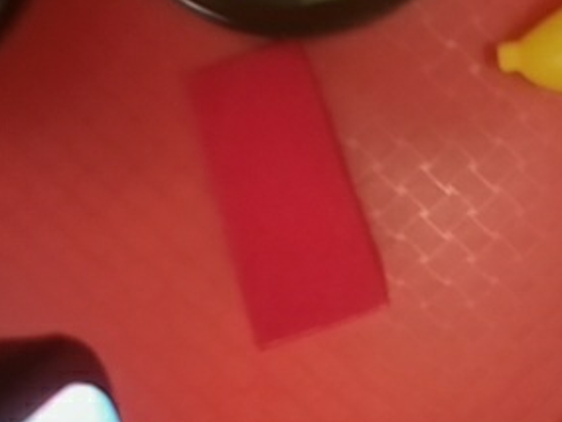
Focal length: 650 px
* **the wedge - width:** 3.1 centimetres
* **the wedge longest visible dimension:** 6.5 centimetres
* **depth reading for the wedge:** 14.9 centimetres
